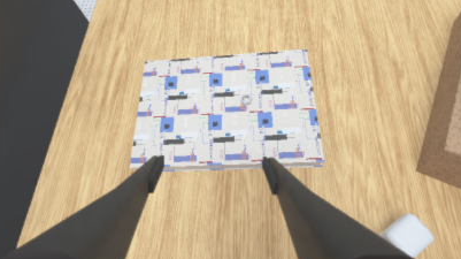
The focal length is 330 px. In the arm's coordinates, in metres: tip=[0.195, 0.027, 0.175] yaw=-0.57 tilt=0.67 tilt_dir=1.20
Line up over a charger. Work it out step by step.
Charger: at (408, 235)
Going straight down, the gripper lands at: (244, 223)
Error right in the image ~ 0.153 m
Error up in the image ~ -0.017 m
Image right, in the arm's axes = (cos(yaw), sin(yaw)) = (cos(-0.57), sin(-0.57)) = (0.842, -0.540)
Image up, in the arm's axes = (-sin(yaw), cos(yaw)) = (0.540, 0.842)
Move = error right * image right + error up * image up = 0.153 * (0.842, -0.540) + (-0.017) * (0.540, 0.842) = (0.120, -0.097) m
New position = tip + move = (0.195, 0.027) + (0.120, -0.097) = (0.315, -0.070) m
Length of the move = sqrt(0.120**2 + (-0.097)**2) = 0.154 m
Lined up already (within 0.02 m)? 0.154 >= 0.02, so no
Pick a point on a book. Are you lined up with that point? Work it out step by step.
Book: at (215, 117)
Going straight down, the gripper lands at: (244, 223)
Error right in the image ~ -0.031 m
Error up in the image ~ 0.119 m
Image right, in the arm's axes = (cos(yaw), sin(yaw)) = (cos(-0.57), sin(-0.57)) = (0.842, -0.540)
Image up, in the arm's axes = (-sin(yaw), cos(yaw)) = (0.540, 0.842)
Move = error right * image right + error up * image up = -0.031 * (0.842, -0.540) + 0.119 * (0.540, 0.842) = (0.038, 0.117) m
New position = tip + move = (0.195, 0.027) + (0.038, 0.117) = (0.233, 0.144) m
Length of the move = sqrt(0.038**2 + 0.117**2) = 0.123 m
Lined up (within 0.02 m)? 0.123 >= 0.02, so no
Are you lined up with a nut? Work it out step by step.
Nut: at (244, 97)
Going straight down, the gripper lands at: (244, 223)
Error right in the image ~ 0.006 m
Error up in the image ~ 0.144 m
Image right, in the arm's axes = (cos(yaw), sin(yaw)) = (cos(-0.57), sin(-0.57)) = (0.842, -0.540)
Image up, in the arm's axes = (-sin(yaw), cos(yaw)) = (0.540, 0.842)
Move = error right * image right + error up * image up = 0.006 * (0.842, -0.540) + 0.144 * (0.540, 0.842) = (0.083, 0.118) m
New position = tip + move = (0.195, 0.027) + (0.083, 0.118) = (0.278, 0.145) m
Length of the move = sqrt(0.083**2 + 0.118**2) = 0.144 m
Lined up (within 0.02 m)? 0.144 >= 0.02, so no
